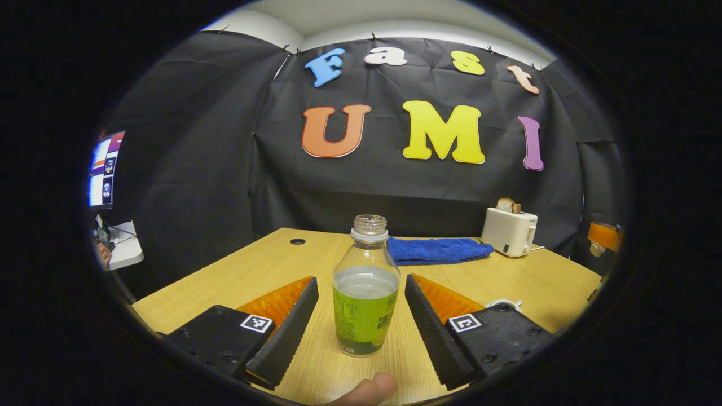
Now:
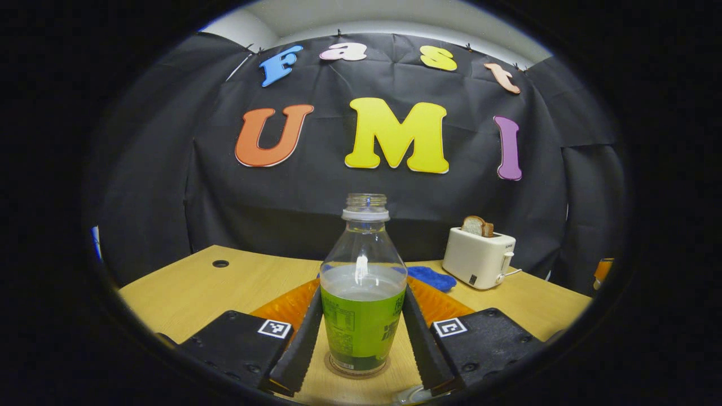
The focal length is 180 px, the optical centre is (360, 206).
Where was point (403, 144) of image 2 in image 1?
[448, 140]
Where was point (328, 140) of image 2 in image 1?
[388, 136]
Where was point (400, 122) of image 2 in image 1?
[445, 122]
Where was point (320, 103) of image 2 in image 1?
[375, 104]
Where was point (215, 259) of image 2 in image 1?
[291, 238]
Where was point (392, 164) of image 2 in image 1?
[441, 156]
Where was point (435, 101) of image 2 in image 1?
[471, 104]
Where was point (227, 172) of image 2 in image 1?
[296, 162]
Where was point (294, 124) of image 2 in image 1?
[356, 121]
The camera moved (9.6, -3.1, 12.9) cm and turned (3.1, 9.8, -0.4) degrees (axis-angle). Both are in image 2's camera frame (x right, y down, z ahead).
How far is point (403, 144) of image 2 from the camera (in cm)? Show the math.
Match in image 1: (448, 140)
Lens distortion: too large to triangulate
Depth by eye: about 51.0 cm
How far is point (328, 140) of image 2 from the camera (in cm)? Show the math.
Match in image 1: (388, 136)
Lens distortion: too large to triangulate
Depth by eye: about 51.7 cm
